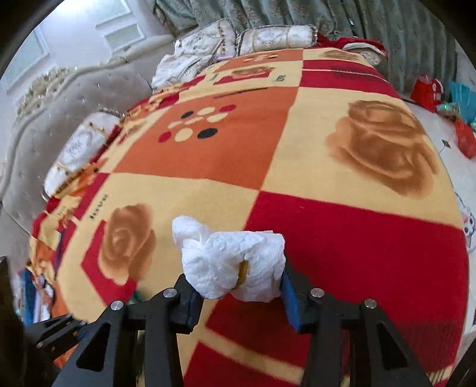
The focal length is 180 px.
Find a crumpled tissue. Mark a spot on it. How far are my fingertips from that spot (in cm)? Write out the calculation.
Where the fingertips would meet: at (241, 262), depth ≈ 12.9 cm
Crumpled tissue: at (235, 265), depth ≈ 8.4 cm
Ahead = object depth − fingertip depth = 8.4 − 12.9 = -4.5 cm
Right of the fingertips ≈ -0.3 cm
Down from the fingertips ≈ -1.1 cm
Total distance = √(ahead² + right² + down²) = √((-4.5)² + (-0.3)² + (-1.1)²) = 4.6 cm
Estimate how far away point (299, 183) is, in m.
0.16
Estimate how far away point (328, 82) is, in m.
0.26
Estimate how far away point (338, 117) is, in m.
0.20
